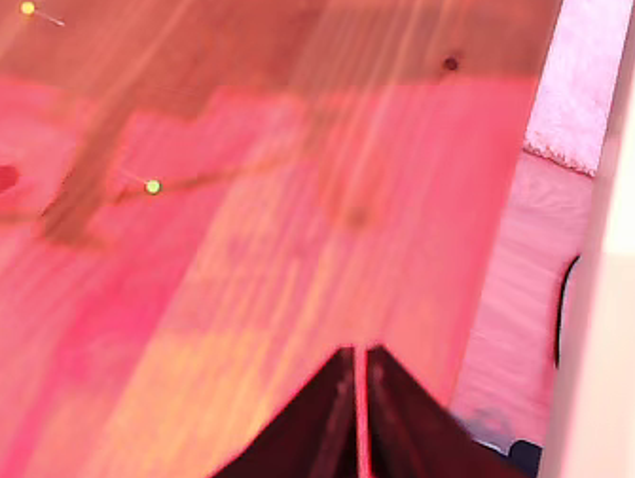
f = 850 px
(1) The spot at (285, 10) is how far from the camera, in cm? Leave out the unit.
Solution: 31.2
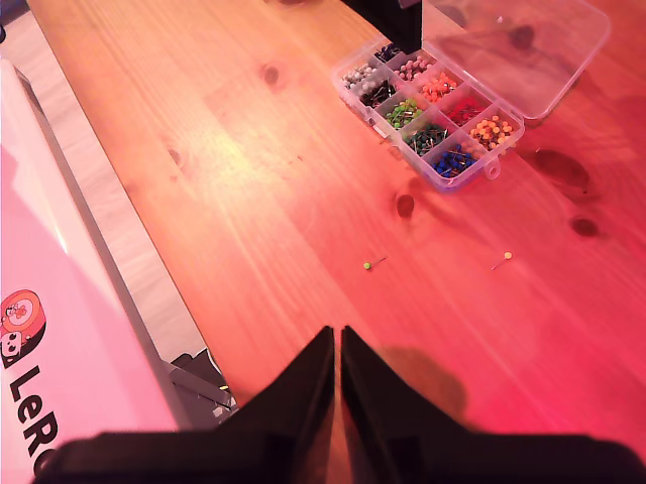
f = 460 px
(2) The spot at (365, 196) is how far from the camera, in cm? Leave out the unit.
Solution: 29.7
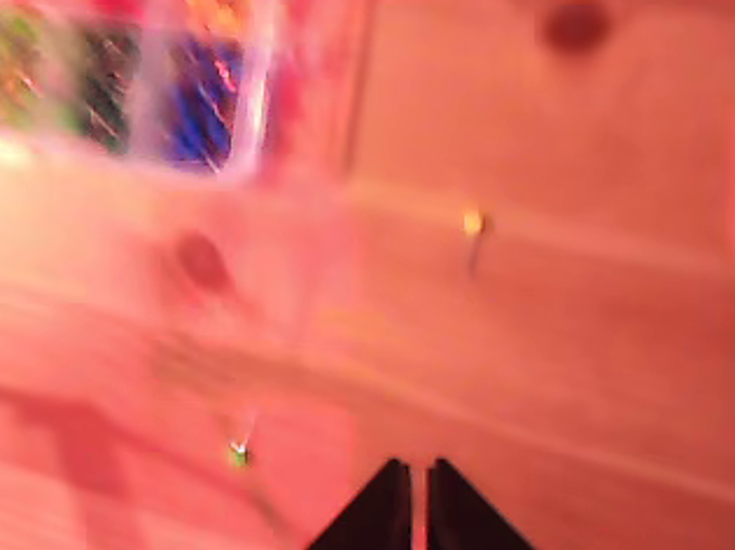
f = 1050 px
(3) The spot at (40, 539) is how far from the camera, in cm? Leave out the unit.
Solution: 27.3
